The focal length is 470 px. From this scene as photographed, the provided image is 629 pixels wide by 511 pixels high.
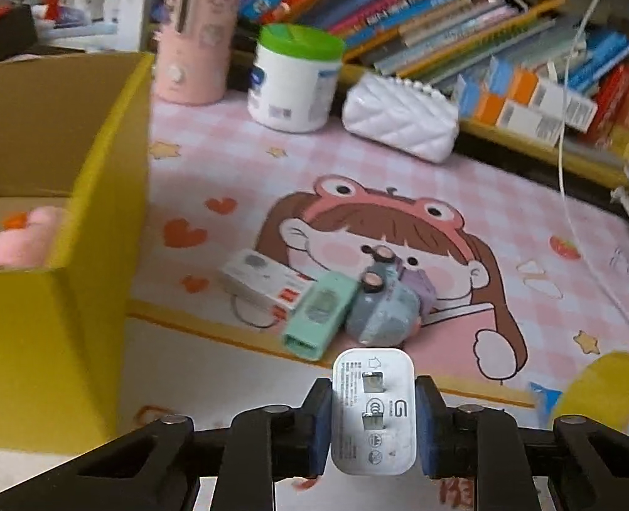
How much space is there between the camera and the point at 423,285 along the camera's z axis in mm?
289

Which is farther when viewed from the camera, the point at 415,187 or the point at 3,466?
the point at 415,187

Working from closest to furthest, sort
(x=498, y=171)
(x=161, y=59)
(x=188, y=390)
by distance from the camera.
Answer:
(x=188, y=390) < (x=161, y=59) < (x=498, y=171)

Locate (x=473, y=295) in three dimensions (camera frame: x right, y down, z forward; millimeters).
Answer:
(121, 31, 346)

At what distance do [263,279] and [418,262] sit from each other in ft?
0.439

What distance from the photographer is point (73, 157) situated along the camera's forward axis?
31.3 cm

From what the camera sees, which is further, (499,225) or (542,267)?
(499,225)

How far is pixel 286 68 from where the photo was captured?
446mm

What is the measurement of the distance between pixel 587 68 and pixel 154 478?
0.676 metres

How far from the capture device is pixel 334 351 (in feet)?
0.907

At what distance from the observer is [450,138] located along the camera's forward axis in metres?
0.472

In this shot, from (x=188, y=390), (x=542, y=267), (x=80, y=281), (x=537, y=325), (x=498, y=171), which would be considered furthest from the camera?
(x=498, y=171)

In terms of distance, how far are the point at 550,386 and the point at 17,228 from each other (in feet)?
1.146

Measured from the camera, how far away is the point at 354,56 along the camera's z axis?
600 millimetres

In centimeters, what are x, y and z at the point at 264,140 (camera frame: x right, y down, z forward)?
(-5.3, -11.7, 47.0)

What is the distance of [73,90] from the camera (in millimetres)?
281

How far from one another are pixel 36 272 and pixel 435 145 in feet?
1.422

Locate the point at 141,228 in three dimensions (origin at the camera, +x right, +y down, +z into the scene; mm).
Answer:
(-125, -20, 321)

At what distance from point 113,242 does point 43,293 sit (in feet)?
0.299

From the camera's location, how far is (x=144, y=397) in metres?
0.227

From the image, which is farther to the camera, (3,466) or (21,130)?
(21,130)

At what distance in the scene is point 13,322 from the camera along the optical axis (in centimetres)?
13.0

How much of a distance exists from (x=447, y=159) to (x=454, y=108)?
0.203 ft
